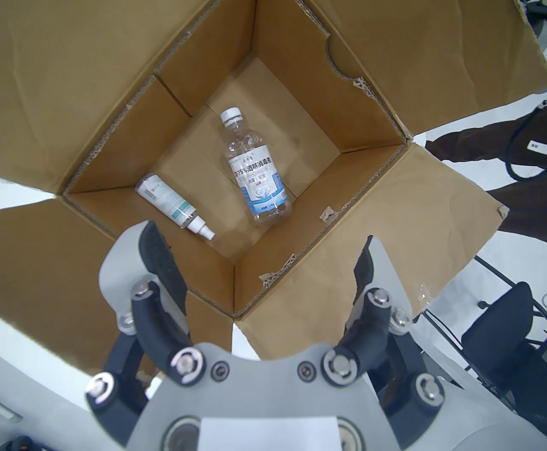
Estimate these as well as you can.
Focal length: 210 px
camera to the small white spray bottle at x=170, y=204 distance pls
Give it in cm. 31.7
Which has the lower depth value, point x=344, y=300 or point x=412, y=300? point x=412, y=300
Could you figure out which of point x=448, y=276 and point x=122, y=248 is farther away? point x=448, y=276
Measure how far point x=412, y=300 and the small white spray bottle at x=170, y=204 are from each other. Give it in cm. 33.6
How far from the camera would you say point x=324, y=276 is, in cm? 23.2
